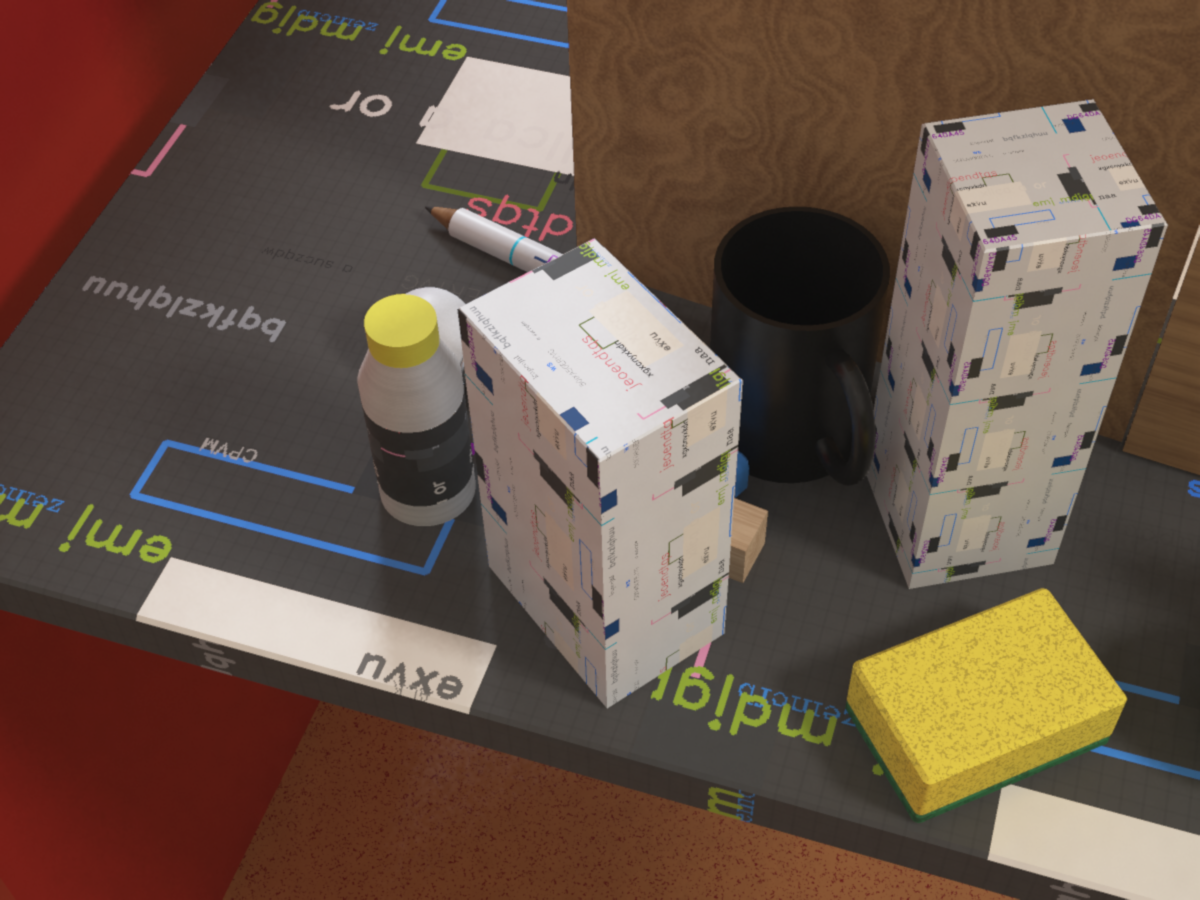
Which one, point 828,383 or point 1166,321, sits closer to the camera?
point 828,383

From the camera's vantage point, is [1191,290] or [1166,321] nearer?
[1191,290]

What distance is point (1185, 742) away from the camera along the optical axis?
0.683 meters

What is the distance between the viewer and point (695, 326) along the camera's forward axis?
83.5cm

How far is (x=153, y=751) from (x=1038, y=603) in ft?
2.505

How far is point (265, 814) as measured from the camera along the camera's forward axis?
4.862 feet

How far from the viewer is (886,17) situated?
0.669 metres

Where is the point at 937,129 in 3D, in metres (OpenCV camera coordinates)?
(0.125, -0.118, 0.612)

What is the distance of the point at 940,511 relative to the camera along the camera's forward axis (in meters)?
0.690

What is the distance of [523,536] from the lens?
68.0 centimetres

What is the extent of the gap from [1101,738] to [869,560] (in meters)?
0.127

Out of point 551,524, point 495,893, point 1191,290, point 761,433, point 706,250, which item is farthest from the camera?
point 495,893

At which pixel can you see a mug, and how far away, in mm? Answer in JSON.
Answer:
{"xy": [801, 361], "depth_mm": 706}

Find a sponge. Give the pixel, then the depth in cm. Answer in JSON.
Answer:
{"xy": [982, 704], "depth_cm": 65.5}

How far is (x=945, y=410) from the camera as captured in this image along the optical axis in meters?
0.642

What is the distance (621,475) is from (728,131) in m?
0.234

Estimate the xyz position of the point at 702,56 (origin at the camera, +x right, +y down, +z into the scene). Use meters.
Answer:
(0.045, -0.172, 0.726)

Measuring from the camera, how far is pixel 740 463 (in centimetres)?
75.0

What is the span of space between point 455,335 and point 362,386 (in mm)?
89
